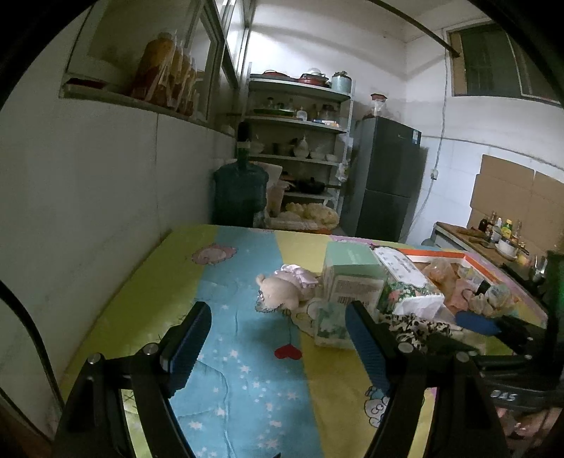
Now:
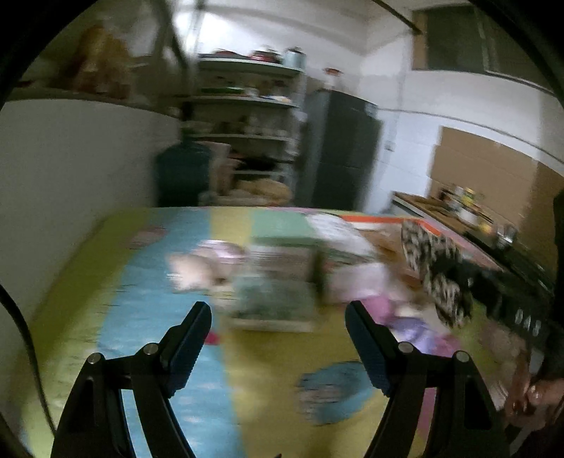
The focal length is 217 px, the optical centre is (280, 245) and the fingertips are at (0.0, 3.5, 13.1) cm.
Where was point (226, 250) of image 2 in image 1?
[302, 275]
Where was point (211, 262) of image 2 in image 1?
[295, 286]
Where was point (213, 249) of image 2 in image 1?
[293, 274]
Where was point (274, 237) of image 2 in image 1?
[346, 266]
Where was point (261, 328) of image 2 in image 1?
[337, 347]
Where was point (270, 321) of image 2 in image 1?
[346, 341]
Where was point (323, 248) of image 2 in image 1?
[388, 279]
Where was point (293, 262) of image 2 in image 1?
[362, 290]
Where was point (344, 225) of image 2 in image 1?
[403, 259]
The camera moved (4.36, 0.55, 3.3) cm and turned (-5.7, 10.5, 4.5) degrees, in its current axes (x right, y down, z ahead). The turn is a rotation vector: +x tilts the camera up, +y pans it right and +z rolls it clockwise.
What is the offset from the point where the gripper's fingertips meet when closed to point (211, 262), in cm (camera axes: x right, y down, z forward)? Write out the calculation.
Match in image 1: (295, 286)
Lens distortion: small
Corrected for the turn = (295, 286) rotated by (5.7, -10.5, -4.5) degrees = (257, 264)
Parallax in x = 257 − 211 = 46 px
Pixels from centre = 257 − 280 = -23 px
Depth = (focal length × move right − pixels from centre × move ahead) ÷ parallax = (217 × 4.36 − (-23) × 3.3) ÷ 46 = (946.12 − (-75.9)) ÷ 46 = 1022.02 ÷ 46 = 22.2 cm
Right of the camera ≈ -7.3 cm
Down from the camera ≈ 1.8 cm
Offset = (right, down, depth) − fingertips = (-7.3, 1.8, 22.2) − (0.0, 3.5, 13.1) = (-7.3, -1.7, 9.1) cm
Between the fingers? no
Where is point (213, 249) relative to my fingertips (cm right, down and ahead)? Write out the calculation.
Match in image 1: (293, 274)
Lens distortion: small
Corrected for the turn = (293, 274) rotated by (5.7, -10.5, -4.5) degrees = (255, 253)
Parallax in x = 255 − 213 = 42 px
Pixels from centre = 255 − 280 = -25 px
Depth = (focal length × move right − pixels from centre × move ahead) ÷ parallax = (217 × 4.36 − (-25) × 3.3) ÷ 42 = (946.12 − (-82.5)) ÷ 42 = 1028.62 ÷ 42 = 24.5 cm
Right of the camera ≈ -7.8 cm
Down from the camera ≈ 0.5 cm
Offset = (right, down, depth) − fingertips = (-7.8, 0.5, 24.5) − (0.0, 3.5, 13.1) = (-7.8, -3.0, 11.4) cm
Between the fingers? no
